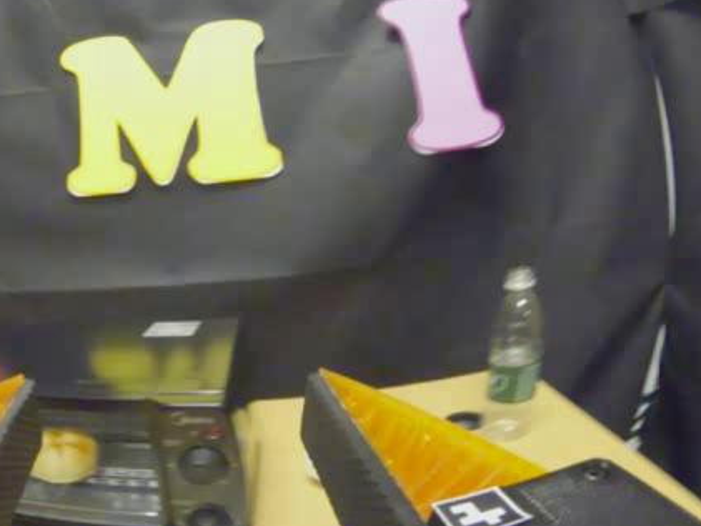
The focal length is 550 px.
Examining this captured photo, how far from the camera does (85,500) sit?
0.42 metres

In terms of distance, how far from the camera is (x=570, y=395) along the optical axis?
928mm

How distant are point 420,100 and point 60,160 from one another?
0.60 m

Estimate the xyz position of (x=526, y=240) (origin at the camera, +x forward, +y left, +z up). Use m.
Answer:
(0.883, -0.306, 0.031)

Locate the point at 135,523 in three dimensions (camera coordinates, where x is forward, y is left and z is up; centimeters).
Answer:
(39.4, 16.0, -26.9)

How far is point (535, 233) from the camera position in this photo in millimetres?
883

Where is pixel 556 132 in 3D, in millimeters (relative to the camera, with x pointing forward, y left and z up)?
(869, -378, 231)

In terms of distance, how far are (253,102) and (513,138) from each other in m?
0.45

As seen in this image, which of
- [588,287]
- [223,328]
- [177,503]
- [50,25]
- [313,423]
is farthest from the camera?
[588,287]

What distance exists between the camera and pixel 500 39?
0.84 meters

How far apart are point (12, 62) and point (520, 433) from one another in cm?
98.8

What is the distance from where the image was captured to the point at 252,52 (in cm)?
79.6

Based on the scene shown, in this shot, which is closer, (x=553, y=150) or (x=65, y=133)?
(x=65, y=133)

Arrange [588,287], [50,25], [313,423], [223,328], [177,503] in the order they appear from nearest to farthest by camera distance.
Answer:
[313,423] < [177,503] < [223,328] < [50,25] < [588,287]

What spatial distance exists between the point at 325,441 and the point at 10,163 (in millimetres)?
843

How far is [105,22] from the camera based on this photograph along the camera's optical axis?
74.1 centimetres

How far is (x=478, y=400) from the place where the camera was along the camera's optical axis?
0.69 m

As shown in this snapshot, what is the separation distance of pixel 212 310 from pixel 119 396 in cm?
47.9

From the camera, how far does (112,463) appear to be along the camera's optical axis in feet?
1.59

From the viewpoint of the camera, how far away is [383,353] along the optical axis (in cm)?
87.2

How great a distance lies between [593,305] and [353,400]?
2.896 ft

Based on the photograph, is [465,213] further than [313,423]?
Yes
